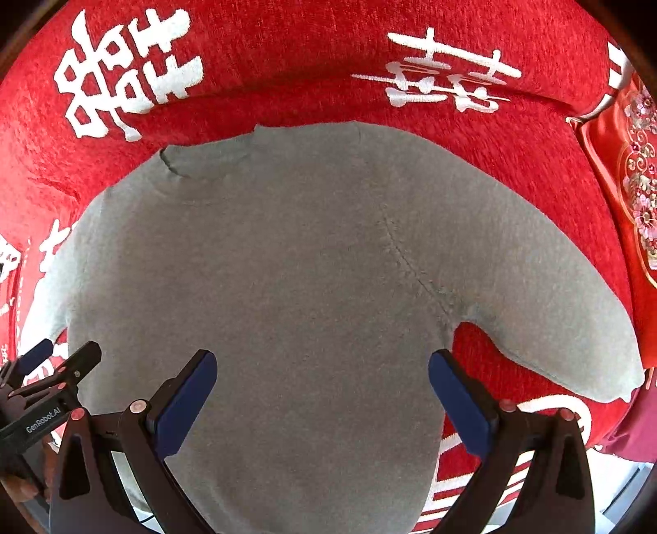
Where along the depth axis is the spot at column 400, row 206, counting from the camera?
Depth: 0.194 metres.

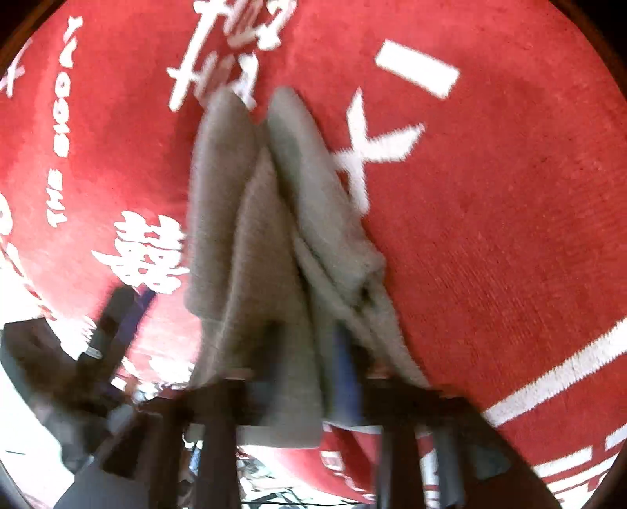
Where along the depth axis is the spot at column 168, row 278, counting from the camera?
Depth: 0.451 metres.

